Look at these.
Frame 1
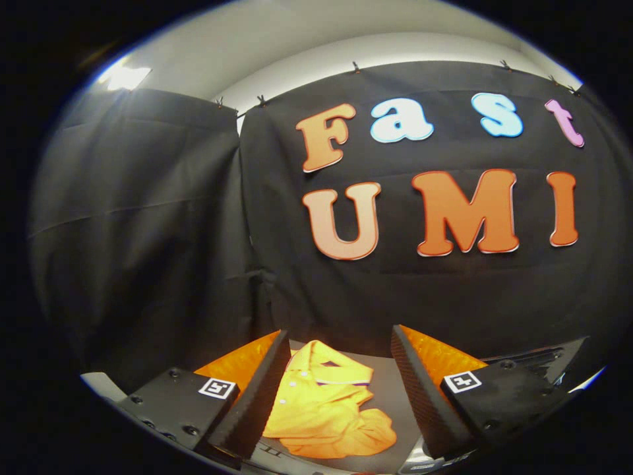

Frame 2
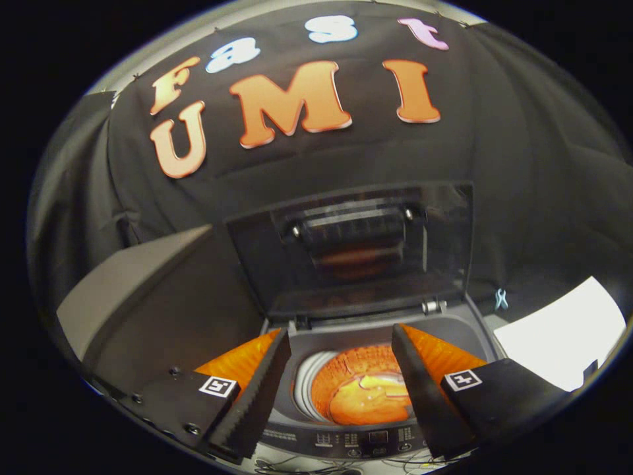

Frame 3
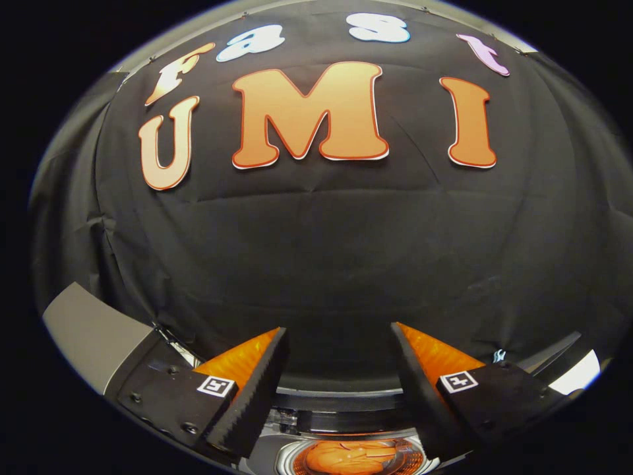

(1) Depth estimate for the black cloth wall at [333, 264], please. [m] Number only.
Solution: 0.558
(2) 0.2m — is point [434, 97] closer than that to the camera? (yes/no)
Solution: no
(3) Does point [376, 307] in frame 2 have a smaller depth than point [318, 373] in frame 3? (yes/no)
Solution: yes
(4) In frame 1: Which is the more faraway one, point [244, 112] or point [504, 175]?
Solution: point [244, 112]
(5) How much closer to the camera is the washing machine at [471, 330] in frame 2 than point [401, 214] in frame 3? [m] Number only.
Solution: 0.246
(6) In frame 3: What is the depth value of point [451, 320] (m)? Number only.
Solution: 0.590
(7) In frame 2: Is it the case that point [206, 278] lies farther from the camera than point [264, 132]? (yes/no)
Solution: no
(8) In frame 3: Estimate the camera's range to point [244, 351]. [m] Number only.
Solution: 0.109
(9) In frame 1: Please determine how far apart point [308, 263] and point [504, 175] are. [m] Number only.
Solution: 0.936
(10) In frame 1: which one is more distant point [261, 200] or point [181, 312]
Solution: point [261, 200]
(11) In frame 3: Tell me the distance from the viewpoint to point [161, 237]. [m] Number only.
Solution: 0.647
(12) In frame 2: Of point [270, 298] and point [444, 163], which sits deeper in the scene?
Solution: point [444, 163]
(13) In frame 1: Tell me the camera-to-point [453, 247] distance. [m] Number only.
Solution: 0.647
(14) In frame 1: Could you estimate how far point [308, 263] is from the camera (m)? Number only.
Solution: 1.002
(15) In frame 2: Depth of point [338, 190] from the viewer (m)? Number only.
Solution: 0.707
